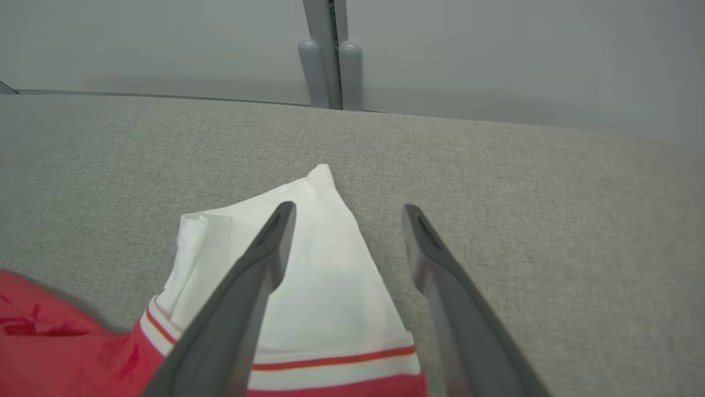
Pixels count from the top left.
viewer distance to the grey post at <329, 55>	47 centimeters
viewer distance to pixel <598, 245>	17 centimeters
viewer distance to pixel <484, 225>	18 centimeters
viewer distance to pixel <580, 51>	37 centimeters
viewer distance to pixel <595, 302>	15 centimeters
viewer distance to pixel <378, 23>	40 centimeters
